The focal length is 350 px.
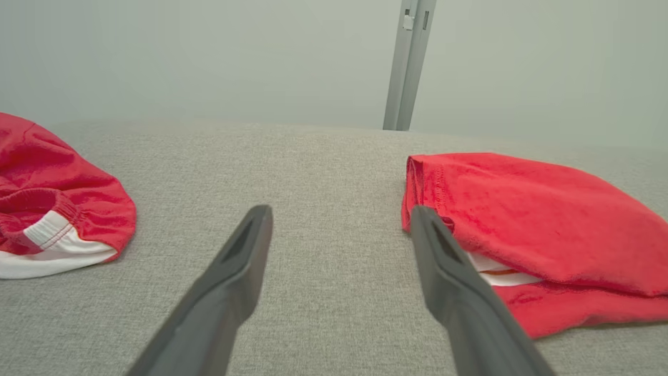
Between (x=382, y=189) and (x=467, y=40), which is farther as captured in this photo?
(x=467, y=40)

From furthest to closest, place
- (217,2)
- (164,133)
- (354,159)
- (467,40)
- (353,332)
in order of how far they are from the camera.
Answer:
1. (467,40)
2. (217,2)
3. (164,133)
4. (354,159)
5. (353,332)

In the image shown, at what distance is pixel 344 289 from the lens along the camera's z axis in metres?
0.241

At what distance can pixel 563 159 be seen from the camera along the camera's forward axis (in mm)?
458

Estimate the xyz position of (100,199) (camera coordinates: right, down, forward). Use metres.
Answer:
(-0.195, 0.009, 0.285)

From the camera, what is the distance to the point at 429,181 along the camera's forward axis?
0.301 metres

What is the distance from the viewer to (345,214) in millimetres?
308

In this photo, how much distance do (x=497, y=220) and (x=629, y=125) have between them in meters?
0.854

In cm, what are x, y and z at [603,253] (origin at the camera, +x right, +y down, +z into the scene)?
(19.1, 4.6, 24.3)

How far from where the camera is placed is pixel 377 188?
34.7cm

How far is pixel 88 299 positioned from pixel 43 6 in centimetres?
76.5

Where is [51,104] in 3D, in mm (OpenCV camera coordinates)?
(-653, -193, 782)

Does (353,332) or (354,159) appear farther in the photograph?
(354,159)

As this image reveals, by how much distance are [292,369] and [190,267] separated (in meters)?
0.105

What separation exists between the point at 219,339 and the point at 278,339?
0.507 ft

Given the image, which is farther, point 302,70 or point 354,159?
point 302,70

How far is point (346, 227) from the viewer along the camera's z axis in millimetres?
293

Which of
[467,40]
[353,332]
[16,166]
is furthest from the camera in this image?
[467,40]

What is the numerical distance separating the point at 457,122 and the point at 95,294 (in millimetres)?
801

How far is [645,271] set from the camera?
0.799ft

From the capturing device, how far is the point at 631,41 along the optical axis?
2.443 feet

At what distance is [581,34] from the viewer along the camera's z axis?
2.426 feet

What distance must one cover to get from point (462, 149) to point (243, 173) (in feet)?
0.918
